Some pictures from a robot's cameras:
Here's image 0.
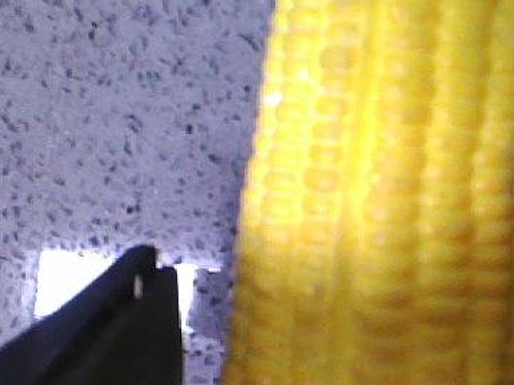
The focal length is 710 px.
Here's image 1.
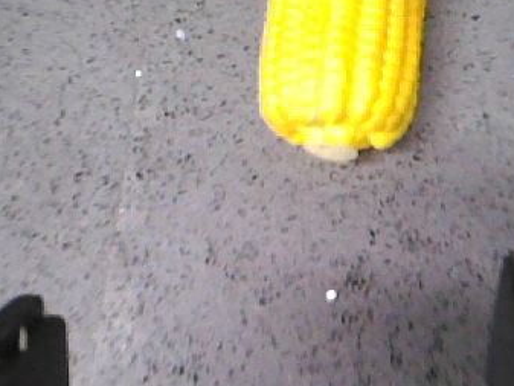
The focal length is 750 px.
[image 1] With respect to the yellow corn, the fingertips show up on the left side of the frame.
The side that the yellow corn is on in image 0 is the right.
